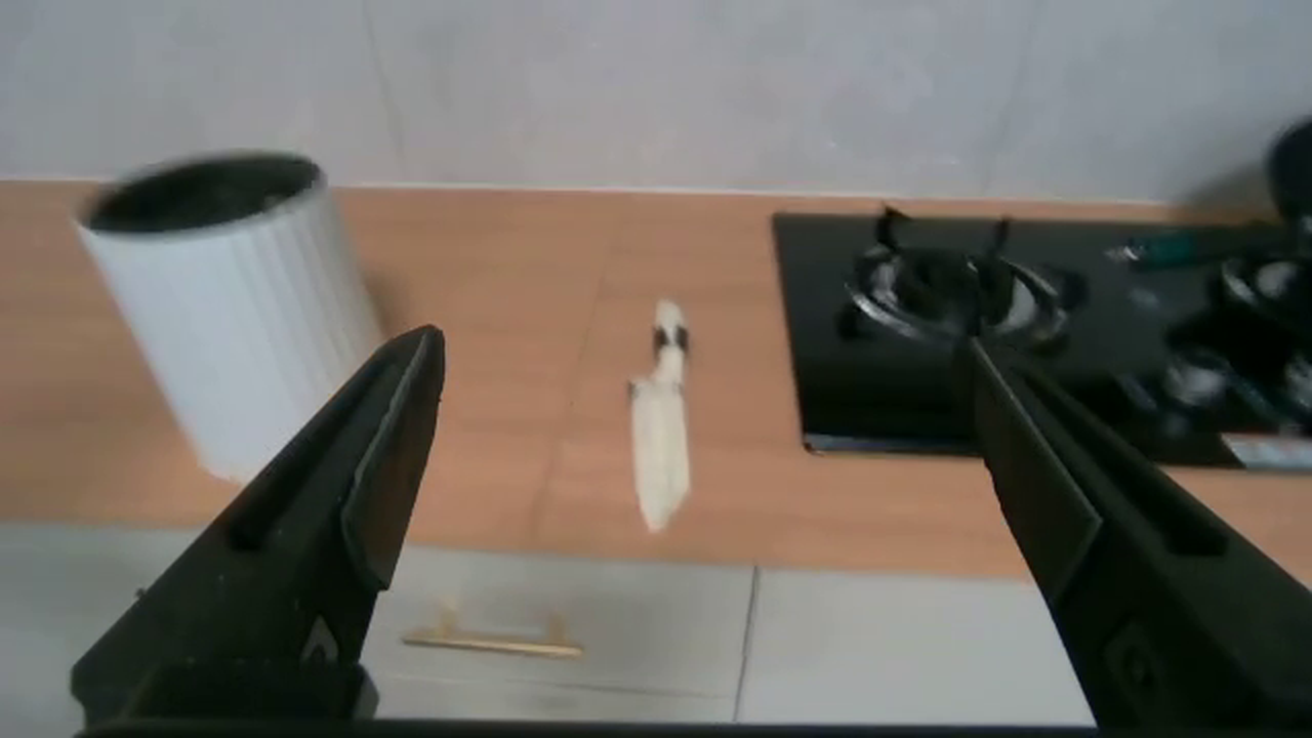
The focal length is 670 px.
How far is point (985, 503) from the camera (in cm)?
46.5
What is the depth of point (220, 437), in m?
0.445
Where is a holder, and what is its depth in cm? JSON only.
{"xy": [234, 298], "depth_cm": 39.7}
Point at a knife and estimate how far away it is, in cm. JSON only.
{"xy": [661, 419], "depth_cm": 51.8}
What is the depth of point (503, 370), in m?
0.590
